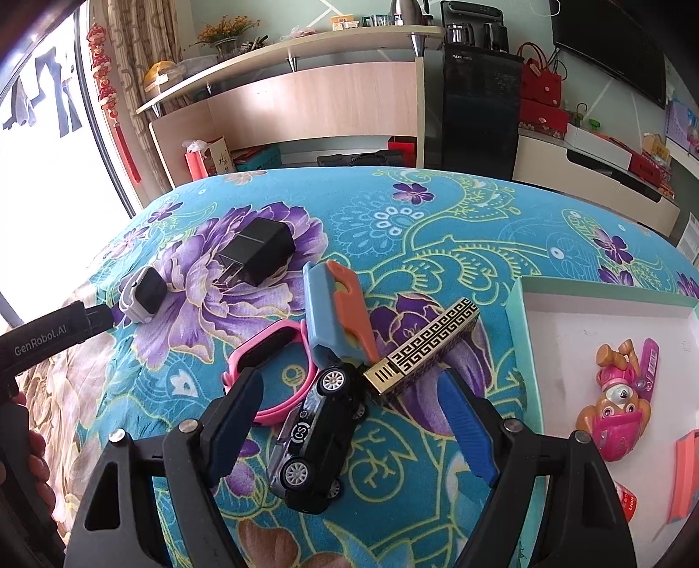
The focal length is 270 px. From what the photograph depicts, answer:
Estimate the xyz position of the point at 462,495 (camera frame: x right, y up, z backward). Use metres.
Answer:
(0.054, -0.092, -0.093)

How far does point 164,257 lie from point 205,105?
151.2cm

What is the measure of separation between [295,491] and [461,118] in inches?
47.44

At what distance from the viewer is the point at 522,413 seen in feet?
0.37

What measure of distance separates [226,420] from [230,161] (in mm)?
1464

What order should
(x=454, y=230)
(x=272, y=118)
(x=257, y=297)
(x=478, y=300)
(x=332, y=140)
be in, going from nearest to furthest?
(x=478, y=300) → (x=257, y=297) → (x=454, y=230) → (x=272, y=118) → (x=332, y=140)

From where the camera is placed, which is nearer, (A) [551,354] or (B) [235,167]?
(A) [551,354]

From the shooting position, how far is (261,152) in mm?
1323

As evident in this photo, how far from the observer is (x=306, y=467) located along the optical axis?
0.09 meters

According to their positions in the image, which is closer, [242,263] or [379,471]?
[379,471]

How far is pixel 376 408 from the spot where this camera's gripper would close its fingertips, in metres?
0.03

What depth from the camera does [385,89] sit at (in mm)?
942

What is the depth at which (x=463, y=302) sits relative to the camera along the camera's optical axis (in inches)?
5.87

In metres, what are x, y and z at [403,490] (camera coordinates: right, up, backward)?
(0.026, -0.088, -0.100)

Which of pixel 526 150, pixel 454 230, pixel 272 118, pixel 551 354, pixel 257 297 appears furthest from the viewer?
pixel 272 118

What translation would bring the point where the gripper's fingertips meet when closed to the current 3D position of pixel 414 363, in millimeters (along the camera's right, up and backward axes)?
(32, 5, 2)

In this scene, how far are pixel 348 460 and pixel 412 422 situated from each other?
0.124 ft

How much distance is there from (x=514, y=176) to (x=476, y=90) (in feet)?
1.41

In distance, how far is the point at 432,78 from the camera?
2.965ft

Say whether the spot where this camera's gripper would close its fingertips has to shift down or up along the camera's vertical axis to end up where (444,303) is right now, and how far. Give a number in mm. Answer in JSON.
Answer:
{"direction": "up", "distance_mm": 35}

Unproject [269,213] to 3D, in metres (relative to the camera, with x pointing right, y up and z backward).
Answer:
(-0.085, 0.093, -0.270)

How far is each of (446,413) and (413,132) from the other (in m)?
1.34

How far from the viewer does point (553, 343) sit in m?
0.14

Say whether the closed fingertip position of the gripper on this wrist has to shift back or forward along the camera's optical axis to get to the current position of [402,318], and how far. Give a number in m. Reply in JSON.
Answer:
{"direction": "forward", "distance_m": 0.039}

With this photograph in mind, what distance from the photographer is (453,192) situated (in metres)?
0.25

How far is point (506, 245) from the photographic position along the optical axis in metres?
0.20

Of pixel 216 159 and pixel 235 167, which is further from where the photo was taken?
pixel 235 167
